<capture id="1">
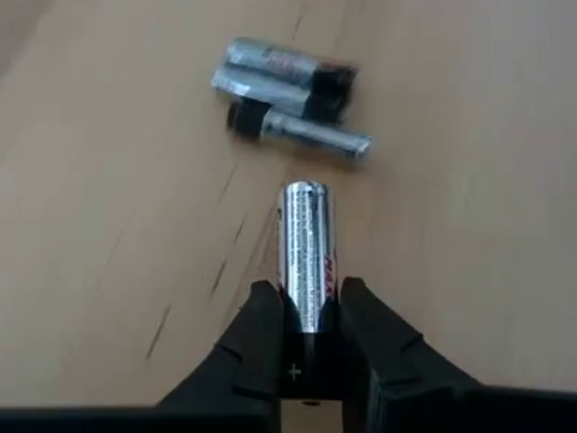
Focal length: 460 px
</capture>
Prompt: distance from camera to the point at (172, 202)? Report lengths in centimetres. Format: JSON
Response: {"estimate_cm": 13.5}

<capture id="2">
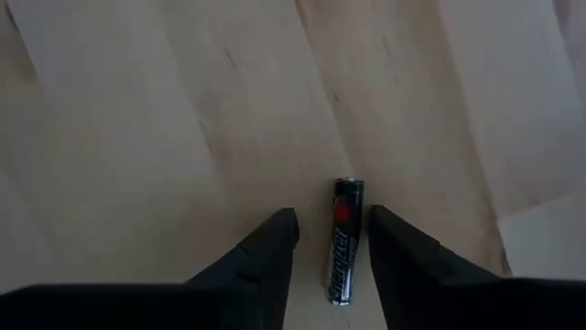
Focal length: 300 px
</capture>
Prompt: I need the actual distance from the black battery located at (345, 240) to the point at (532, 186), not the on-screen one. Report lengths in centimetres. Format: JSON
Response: {"estimate_cm": 6.5}

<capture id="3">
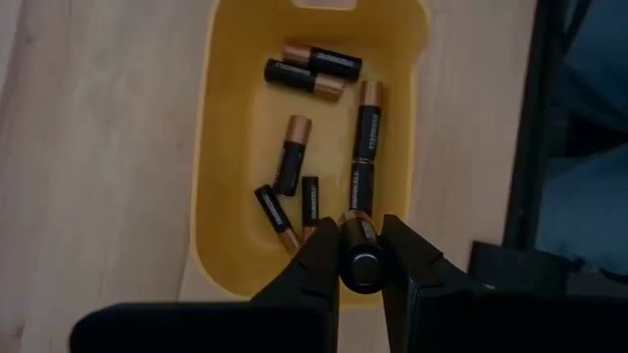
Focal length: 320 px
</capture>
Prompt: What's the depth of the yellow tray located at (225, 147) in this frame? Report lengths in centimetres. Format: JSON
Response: {"estimate_cm": 17.4}

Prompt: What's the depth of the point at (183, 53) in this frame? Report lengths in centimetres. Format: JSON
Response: {"estimate_cm": 20.3}

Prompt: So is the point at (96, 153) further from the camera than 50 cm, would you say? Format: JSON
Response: {"estimate": false}

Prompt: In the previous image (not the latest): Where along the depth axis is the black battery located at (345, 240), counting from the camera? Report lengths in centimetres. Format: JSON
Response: {"estimate_cm": 9.1}

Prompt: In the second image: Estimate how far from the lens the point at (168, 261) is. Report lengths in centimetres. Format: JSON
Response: {"estimate_cm": 9.2}

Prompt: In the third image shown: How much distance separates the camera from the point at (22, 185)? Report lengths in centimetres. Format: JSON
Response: {"estimate_cm": 19.8}

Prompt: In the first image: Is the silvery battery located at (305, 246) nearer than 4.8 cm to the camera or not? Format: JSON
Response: {"estimate": false}

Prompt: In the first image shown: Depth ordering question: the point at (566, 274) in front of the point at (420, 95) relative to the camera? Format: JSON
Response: {"estimate": true}

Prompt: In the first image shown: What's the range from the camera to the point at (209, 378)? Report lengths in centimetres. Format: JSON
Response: {"estimate_cm": 6.3}

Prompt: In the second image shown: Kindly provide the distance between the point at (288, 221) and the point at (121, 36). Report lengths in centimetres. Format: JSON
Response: {"estimate_cm": 7.3}

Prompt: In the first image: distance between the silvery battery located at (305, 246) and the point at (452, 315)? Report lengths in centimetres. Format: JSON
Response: {"estimate_cm": 4.6}

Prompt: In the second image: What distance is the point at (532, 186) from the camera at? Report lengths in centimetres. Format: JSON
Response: {"estimate_cm": 9.7}

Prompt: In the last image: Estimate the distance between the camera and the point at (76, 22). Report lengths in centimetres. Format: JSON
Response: {"estimate_cm": 20.3}

